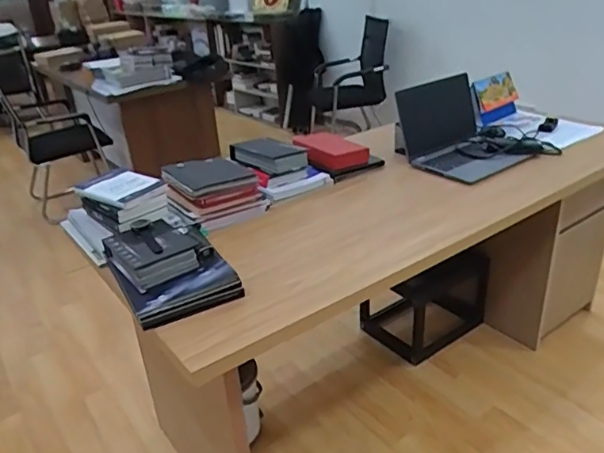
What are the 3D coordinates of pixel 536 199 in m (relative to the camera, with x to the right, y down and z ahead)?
(0.604, -0.068, 1.389)

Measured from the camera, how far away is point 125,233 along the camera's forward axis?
1.211 meters

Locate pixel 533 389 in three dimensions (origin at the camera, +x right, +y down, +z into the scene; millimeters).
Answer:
(765, 539, 1783)

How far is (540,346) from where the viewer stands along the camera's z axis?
1920mm

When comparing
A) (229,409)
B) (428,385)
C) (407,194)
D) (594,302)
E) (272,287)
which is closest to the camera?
(272,287)

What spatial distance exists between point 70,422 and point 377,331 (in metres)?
1.121

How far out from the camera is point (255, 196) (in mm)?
1411

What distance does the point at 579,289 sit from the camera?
206.9 centimetres

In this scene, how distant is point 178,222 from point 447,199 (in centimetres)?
69.0

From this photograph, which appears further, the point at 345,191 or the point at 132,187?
the point at 345,191

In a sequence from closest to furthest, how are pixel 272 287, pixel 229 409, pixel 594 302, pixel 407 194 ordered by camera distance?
pixel 272 287
pixel 229 409
pixel 407 194
pixel 594 302

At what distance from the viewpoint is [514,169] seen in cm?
158.1

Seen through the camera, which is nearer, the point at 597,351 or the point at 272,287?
the point at 272,287

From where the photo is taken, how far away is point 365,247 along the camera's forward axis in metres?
1.235

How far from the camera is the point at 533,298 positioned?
1861 mm

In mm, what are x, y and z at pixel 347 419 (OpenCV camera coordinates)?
(135, 571, 1593)

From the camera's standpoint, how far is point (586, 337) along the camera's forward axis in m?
1.962

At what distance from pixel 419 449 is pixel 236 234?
860mm

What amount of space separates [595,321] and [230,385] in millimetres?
1518

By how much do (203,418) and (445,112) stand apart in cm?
119.1

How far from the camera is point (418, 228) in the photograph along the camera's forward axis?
51.67 inches

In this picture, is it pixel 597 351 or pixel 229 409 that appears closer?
pixel 229 409

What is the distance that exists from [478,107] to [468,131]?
0.635 feet
